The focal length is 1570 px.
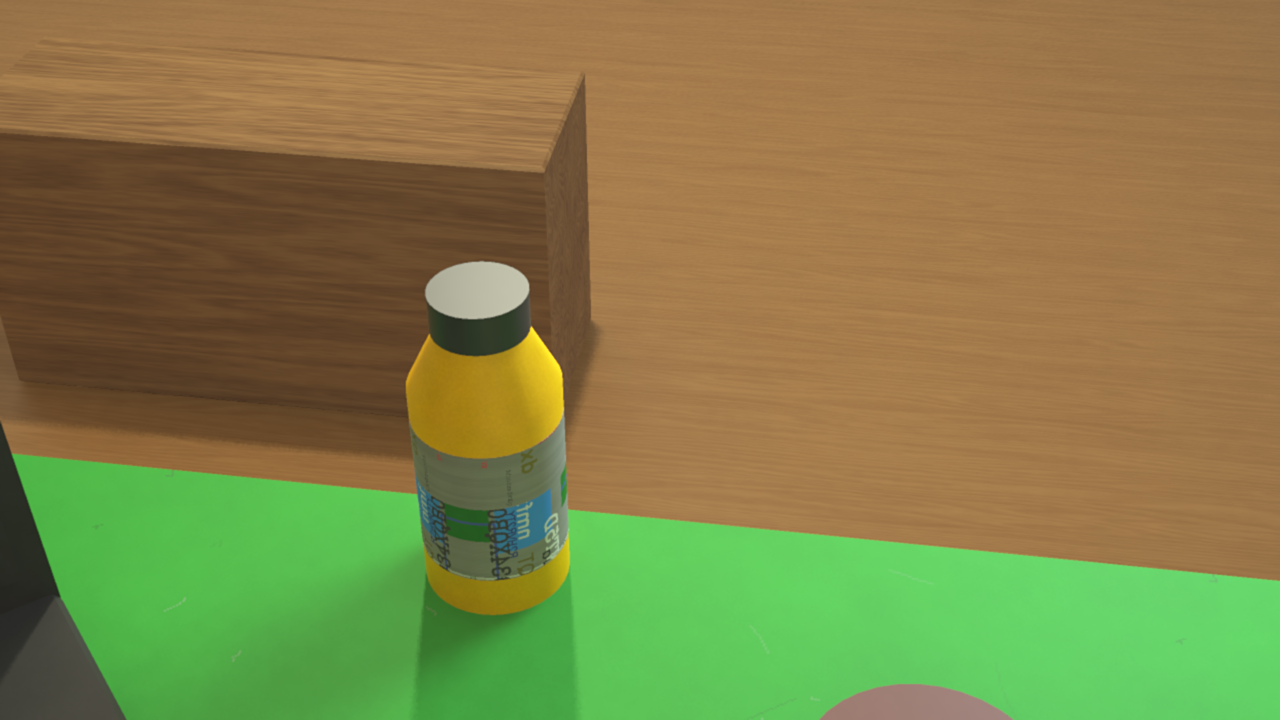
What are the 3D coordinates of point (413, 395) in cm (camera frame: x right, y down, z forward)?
(-6.7, 1.0, 46.4)

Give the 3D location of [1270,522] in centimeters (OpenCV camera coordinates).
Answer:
(75.0, 19.3, 187.0)

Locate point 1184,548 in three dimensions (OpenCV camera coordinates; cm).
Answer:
(63.5, 22.0, 183.4)

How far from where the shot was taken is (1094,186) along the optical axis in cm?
251.8

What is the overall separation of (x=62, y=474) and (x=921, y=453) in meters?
1.528

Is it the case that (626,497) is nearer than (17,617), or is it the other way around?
(17,617)

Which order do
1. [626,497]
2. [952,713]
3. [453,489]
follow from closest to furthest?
[952,713] < [453,489] < [626,497]

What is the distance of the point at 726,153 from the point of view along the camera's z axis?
261.0 centimetres

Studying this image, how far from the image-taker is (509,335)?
450mm

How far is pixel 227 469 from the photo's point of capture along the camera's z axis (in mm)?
1954

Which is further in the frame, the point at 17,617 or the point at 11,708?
the point at 17,617

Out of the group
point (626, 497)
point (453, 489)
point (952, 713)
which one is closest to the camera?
point (952, 713)

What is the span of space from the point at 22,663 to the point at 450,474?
0.139m

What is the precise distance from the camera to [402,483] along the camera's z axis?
6.338ft

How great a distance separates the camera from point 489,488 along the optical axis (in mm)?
468

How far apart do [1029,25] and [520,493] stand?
2.751m

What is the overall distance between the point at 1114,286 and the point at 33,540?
2.009 m

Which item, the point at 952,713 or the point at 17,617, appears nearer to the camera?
the point at 952,713

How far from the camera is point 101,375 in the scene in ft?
6.796

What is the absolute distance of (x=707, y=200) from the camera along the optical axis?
2485mm

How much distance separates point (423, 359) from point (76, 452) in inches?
65.20

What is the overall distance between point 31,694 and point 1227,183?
93.79 inches

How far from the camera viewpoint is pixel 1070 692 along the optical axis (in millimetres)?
472
